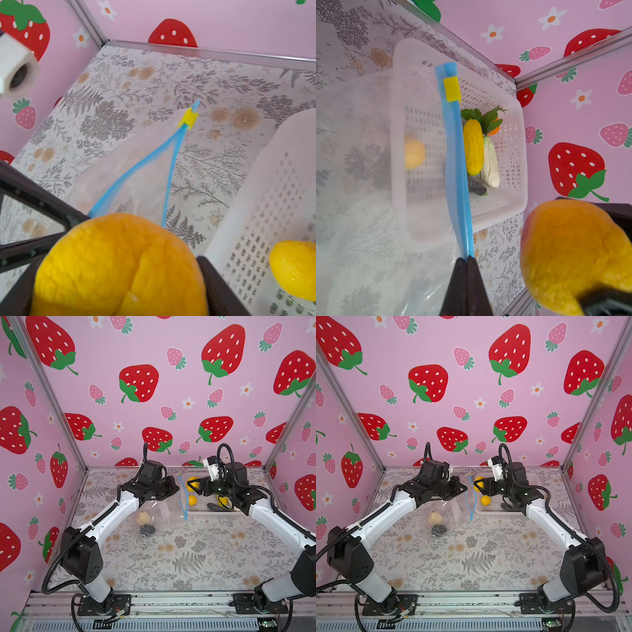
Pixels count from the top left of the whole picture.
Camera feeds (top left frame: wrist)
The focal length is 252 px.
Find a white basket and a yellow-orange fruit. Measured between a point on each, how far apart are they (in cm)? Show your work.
White basket: at (271, 151), depth: about 26.2 cm
Yellow-orange fruit: at (116, 261), depth: about 7.2 cm
Gap across the image: about 15.8 cm
Depth gap = 26.2 - 7.2 = 19.0 cm
Total distance = sqrt(gap across the image^2 + depth gap^2) = sqrt(15.8^2 + 19.0^2) = 24.7 cm
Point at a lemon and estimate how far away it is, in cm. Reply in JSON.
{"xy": [301, 270], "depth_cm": 24.0}
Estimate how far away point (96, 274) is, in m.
0.070
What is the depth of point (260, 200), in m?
0.255
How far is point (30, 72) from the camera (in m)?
0.174
